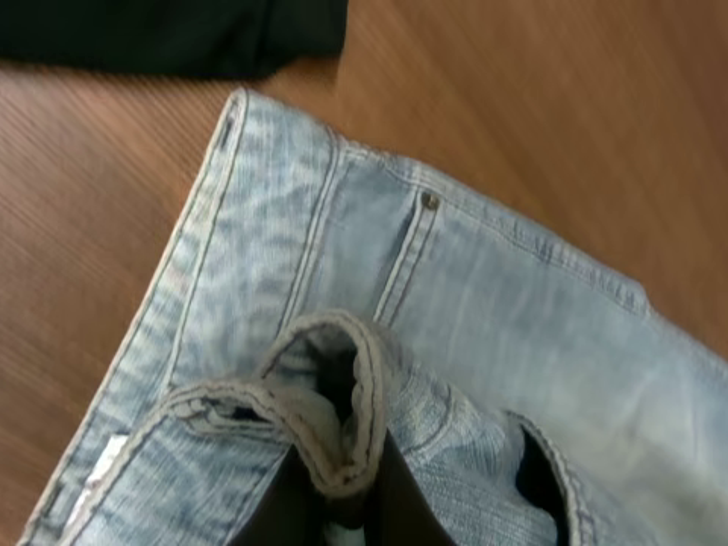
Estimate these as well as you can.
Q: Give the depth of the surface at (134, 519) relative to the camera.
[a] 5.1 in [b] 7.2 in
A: b
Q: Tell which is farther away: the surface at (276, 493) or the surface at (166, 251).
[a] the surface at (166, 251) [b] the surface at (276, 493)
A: a
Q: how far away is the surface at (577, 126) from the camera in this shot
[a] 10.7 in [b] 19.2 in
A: a
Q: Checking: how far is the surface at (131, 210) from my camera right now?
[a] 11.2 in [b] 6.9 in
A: b
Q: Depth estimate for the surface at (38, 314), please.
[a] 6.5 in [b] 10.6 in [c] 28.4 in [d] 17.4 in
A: a
